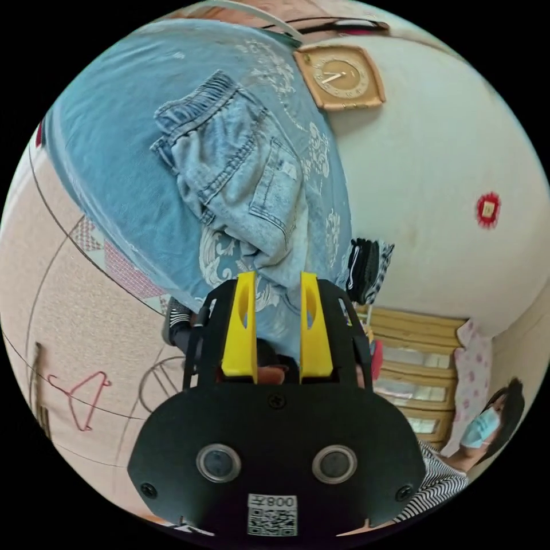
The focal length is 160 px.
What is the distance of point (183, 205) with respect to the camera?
7.33 inches

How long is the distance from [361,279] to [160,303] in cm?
123.5

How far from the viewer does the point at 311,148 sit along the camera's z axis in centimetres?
50.6

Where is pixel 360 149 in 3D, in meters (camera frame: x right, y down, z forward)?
(0.520, -0.814, 0.729)

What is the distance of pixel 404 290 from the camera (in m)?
1.532

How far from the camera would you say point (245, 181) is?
0.205 m

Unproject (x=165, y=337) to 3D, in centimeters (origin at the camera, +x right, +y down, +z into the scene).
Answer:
(-57.6, 29.6, 67.5)

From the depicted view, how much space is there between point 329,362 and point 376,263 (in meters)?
1.223

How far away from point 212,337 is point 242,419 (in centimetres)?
4.3

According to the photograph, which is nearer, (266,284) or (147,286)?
(266,284)

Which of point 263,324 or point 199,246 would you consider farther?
point 263,324

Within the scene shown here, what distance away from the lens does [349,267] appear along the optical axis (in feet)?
3.659

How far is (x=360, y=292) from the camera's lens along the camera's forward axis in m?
1.093

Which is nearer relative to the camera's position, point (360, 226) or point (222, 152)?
point (222, 152)

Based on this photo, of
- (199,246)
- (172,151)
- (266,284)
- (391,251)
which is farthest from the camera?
(391,251)

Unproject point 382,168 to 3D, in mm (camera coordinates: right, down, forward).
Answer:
(679, -719, 752)

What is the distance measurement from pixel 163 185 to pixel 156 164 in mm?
32

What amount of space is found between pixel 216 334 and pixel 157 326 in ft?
2.848

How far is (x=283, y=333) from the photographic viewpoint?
46.4 centimetres

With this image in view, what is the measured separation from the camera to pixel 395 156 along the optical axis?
0.647m

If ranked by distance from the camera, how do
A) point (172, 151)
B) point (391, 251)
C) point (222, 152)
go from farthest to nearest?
point (391, 251), point (222, 152), point (172, 151)

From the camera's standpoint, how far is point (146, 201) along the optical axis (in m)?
0.147

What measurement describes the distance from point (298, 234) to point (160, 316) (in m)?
0.777
